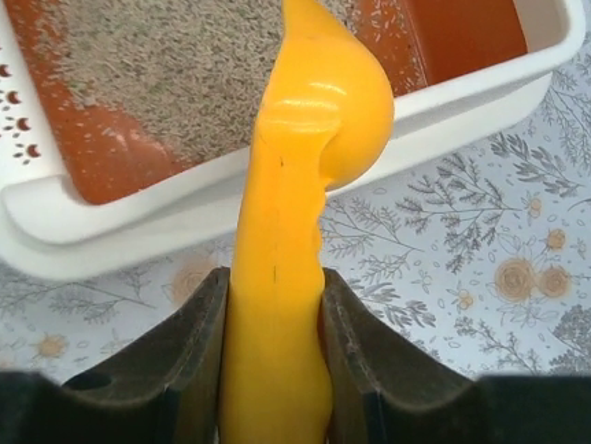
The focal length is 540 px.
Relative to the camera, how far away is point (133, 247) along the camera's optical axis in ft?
0.97

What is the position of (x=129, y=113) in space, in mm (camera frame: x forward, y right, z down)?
(401, -125, -82)

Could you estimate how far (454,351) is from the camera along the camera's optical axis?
1.566 feet

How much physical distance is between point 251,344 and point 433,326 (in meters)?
0.39

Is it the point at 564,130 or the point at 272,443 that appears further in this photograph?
the point at 564,130

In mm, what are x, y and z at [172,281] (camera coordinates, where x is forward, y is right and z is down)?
(421, -97, 47)

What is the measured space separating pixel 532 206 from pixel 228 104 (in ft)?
0.95

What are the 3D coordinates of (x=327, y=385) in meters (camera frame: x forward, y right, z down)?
(0.114, 0.007, 0.034)

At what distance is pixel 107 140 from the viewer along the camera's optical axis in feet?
1.31

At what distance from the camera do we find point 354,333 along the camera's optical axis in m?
0.10

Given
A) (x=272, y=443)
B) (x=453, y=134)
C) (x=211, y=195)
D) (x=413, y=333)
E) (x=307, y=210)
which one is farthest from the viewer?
(x=413, y=333)

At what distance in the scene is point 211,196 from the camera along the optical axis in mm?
293

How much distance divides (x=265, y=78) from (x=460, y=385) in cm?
36.8

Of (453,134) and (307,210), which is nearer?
(307,210)

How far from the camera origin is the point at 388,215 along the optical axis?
46.2cm

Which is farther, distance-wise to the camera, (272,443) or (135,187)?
(135,187)

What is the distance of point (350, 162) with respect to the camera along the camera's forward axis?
0.567ft

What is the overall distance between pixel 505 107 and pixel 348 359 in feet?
1.04

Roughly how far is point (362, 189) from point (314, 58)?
0.29m

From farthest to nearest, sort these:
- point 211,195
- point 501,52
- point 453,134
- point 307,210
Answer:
1. point 501,52
2. point 453,134
3. point 211,195
4. point 307,210

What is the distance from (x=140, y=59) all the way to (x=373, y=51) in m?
0.19

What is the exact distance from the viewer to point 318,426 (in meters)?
0.11

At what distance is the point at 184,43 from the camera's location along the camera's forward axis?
39.5 cm
